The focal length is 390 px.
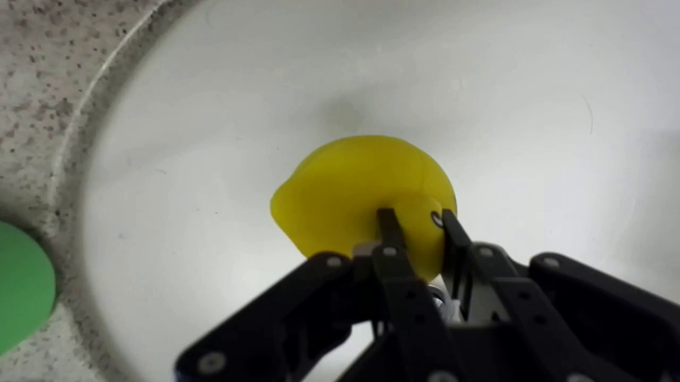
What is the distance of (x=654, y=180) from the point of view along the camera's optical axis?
9.18 inches

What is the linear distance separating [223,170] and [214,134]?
0.072 feet

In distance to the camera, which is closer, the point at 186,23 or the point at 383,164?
the point at 383,164

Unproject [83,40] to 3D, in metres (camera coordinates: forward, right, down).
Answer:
(0.194, -0.129, -0.076)

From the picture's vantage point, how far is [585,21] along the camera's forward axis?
204 millimetres

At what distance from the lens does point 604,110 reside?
22.2 cm

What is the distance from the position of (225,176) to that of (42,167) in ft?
0.30

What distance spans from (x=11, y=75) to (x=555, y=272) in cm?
25.7

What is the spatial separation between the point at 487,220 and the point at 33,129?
26.0cm

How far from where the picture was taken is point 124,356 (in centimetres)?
25.1

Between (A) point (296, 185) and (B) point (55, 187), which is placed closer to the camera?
(A) point (296, 185)

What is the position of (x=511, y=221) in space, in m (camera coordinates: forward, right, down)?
(0.245, 0.106, 0.019)

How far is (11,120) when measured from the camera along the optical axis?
0.20 m

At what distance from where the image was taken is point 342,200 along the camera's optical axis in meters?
0.17

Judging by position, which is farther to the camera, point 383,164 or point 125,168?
point 125,168

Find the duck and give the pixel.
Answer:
[345, 185]

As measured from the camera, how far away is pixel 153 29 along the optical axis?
197 millimetres

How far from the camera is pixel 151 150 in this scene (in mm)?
216
